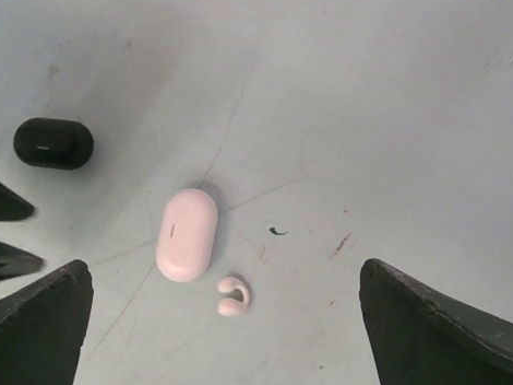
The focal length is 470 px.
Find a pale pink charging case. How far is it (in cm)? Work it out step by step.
Pixel: (191, 211)
Endpoints: (178, 282), (195, 189)
Apparent size = √((195 - 178)² + (282 - 189)²) = 95 px
Real size ≈ 6.7 cm
Distance from the camera = focal length · real size / apparent size = 470 · 6.7 / 95 = 33.1 cm
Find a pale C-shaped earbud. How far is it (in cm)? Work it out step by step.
Pixel: (233, 305)
Endpoints: (233, 277), (233, 315)
Apparent size = 315 - 277 = 38 px
Real size ≈ 2.7 cm
Distance from the camera = focal length · real size / apparent size = 470 · 2.7 / 38 = 33.4 cm
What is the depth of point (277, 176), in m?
0.351
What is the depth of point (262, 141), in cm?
35.9
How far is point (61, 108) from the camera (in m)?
0.397
